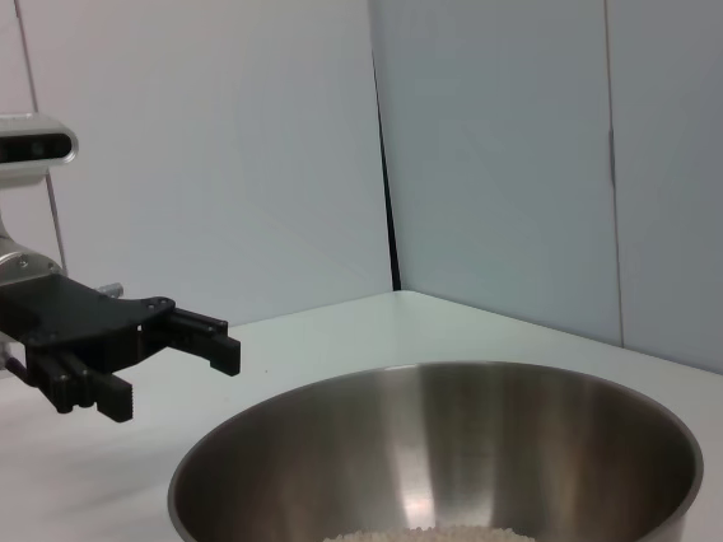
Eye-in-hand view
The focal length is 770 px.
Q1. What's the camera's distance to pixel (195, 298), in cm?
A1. 92.3 centimeters

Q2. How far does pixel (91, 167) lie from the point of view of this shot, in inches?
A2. 33.2 inches

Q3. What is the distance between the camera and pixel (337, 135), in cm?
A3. 98.5 centimeters

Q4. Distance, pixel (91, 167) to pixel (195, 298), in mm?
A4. 190 millimeters

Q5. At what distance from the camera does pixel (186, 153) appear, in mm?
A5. 891 millimeters

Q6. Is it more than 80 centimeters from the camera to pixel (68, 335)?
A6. No

